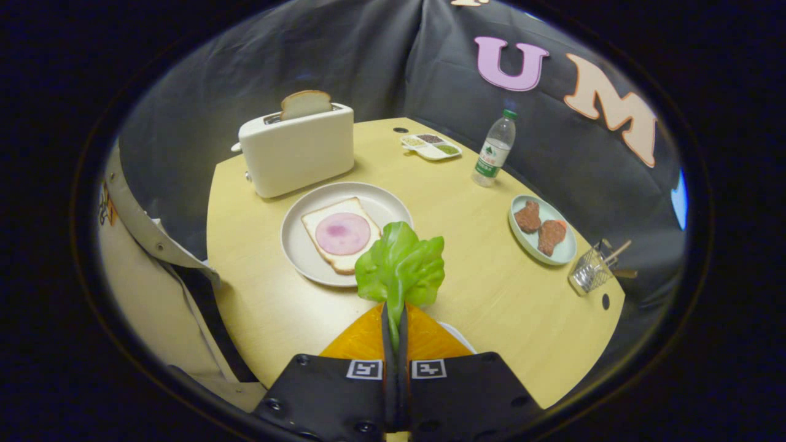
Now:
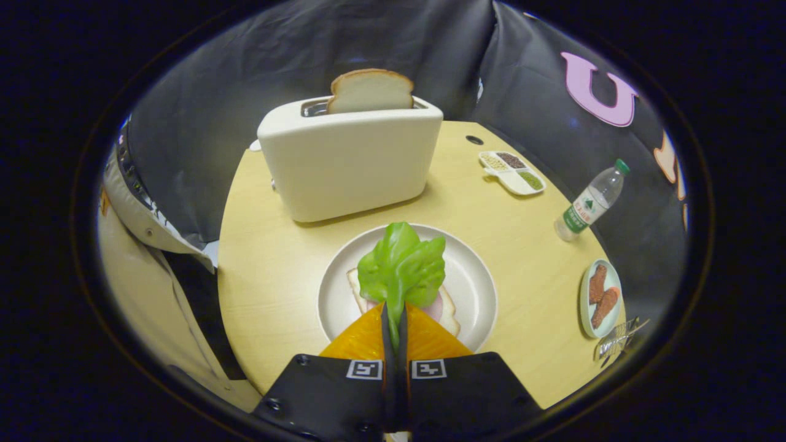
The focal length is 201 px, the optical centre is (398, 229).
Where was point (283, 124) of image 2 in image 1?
[253, 130]
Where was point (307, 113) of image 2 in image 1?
[267, 122]
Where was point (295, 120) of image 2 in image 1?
[261, 127]
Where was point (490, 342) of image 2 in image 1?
hidden
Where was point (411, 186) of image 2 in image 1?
[343, 163]
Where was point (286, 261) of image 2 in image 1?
[261, 225]
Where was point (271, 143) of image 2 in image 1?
[247, 143]
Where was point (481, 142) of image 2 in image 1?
[406, 131]
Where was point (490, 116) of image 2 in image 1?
[415, 109]
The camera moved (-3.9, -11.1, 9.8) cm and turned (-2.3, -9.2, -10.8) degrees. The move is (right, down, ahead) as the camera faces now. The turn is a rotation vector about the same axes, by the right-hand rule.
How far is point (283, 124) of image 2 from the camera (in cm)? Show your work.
In image 1: (253, 130)
Lens distortion: too large to triangulate
Estimated depth ≈ 14.2 cm
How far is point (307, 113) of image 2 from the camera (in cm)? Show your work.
In image 1: (267, 122)
Lens distortion: too large to triangulate
Estimated depth ≈ 17.4 cm
